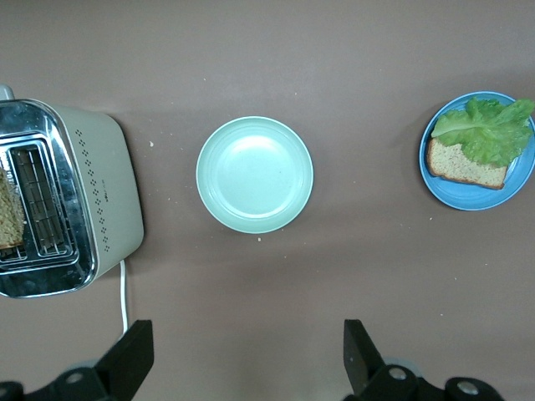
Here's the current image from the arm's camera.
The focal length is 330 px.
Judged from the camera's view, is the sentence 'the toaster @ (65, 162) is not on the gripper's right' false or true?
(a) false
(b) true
b
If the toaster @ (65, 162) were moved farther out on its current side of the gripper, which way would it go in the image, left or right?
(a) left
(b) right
a
